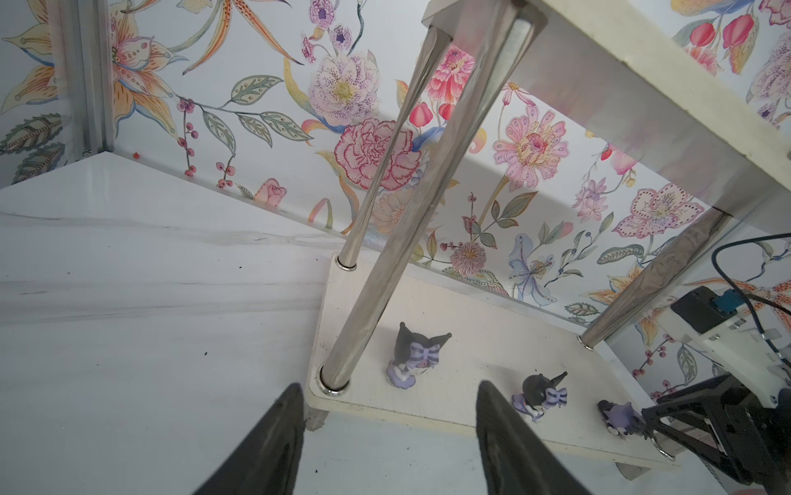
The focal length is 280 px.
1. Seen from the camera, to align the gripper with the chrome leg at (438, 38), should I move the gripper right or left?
right
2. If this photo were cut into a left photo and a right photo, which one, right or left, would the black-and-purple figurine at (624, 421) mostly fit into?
right
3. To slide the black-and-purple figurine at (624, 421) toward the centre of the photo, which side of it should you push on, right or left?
right
